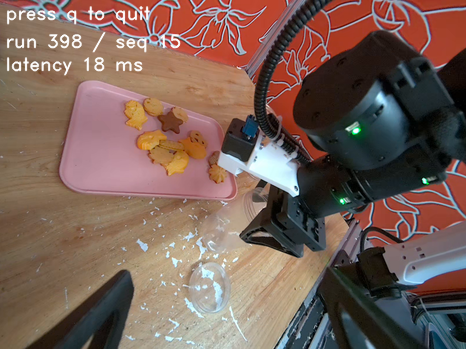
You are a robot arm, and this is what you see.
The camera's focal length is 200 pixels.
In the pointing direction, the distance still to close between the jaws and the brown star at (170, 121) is 35.6 centimeters.
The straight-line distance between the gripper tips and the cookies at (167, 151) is 31.5 centimeters.
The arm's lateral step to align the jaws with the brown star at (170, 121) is 11.8 centimeters to the left.
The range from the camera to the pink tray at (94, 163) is 30.4 centimeters.
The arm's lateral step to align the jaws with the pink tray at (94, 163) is 20.5 centimeters to the left.
